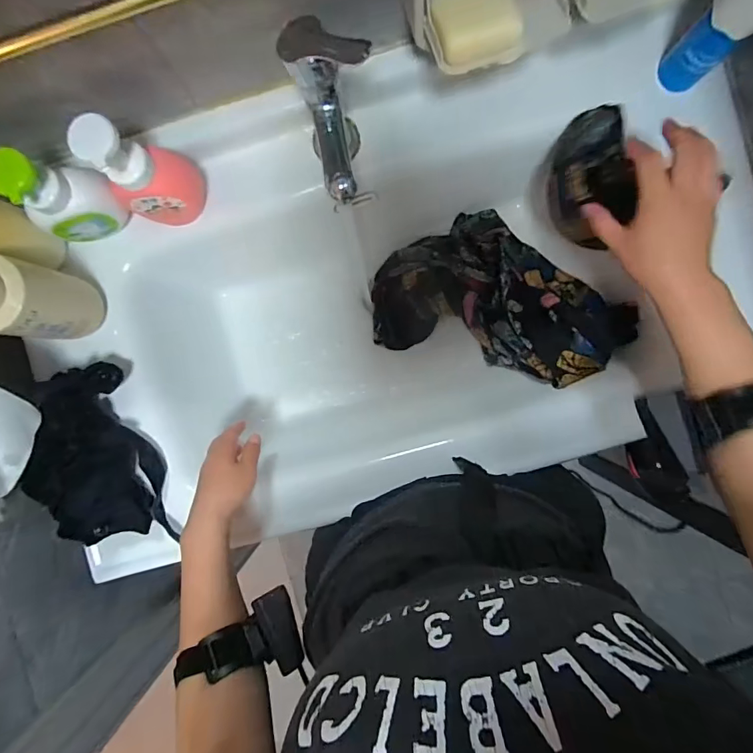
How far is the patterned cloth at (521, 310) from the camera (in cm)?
59.6
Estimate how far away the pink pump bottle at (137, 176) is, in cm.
46.0
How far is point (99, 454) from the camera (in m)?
0.503
